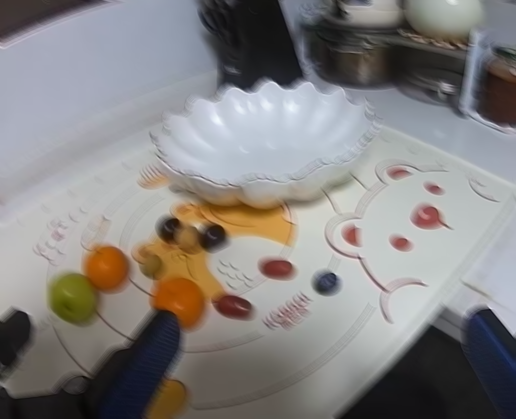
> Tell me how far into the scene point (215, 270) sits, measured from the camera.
32.5 centimetres
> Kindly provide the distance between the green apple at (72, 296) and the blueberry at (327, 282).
22.8 centimetres
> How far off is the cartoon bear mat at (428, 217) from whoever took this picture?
34.2 centimetres
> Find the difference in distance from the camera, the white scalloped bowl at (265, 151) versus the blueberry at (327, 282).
19.7 centimetres
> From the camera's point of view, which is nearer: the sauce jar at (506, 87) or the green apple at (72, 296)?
The green apple
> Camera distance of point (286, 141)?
49.4 centimetres
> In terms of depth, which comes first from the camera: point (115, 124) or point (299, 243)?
Point (299, 243)
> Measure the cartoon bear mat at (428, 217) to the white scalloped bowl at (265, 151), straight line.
24.1 centimetres
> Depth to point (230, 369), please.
24.3 centimetres
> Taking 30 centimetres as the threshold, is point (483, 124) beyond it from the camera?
Yes
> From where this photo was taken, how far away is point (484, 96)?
50.4 centimetres
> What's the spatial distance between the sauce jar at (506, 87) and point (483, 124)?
8.8 centimetres
